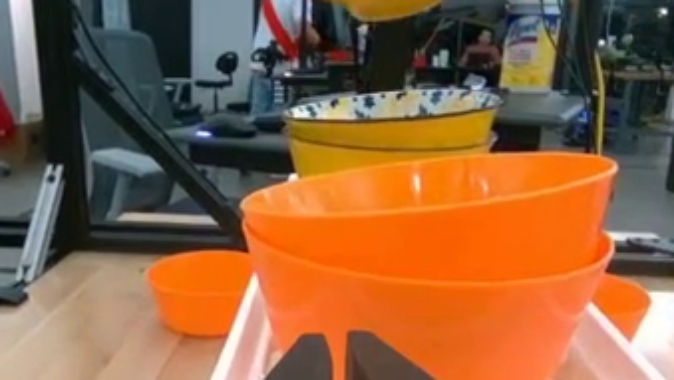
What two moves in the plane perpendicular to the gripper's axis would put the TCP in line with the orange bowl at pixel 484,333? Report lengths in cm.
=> Right by 4.1 centimeters, then down by 2.1 centimeters.
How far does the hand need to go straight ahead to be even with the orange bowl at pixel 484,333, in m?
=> Approx. 0.049 meters.
